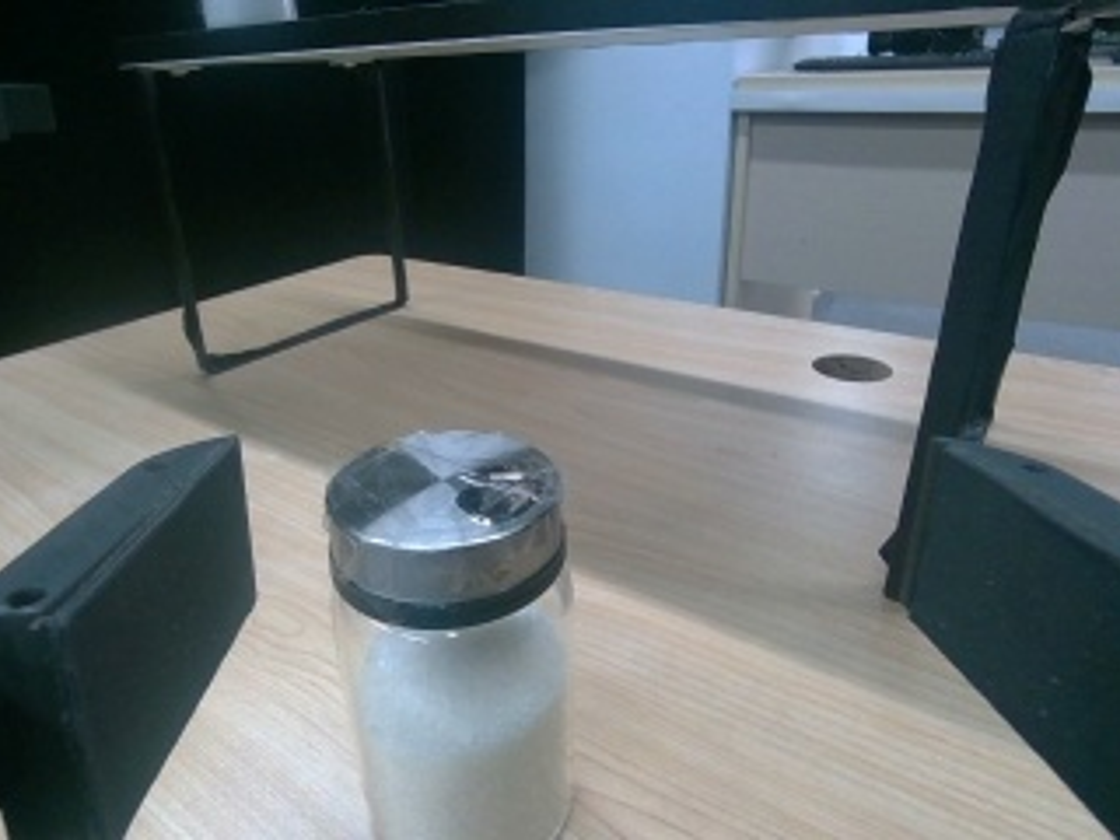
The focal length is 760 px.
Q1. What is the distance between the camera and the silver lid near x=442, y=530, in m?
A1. It's 0.191 meters away.

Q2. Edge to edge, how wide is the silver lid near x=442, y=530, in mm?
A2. My estimate is 60 millimeters.

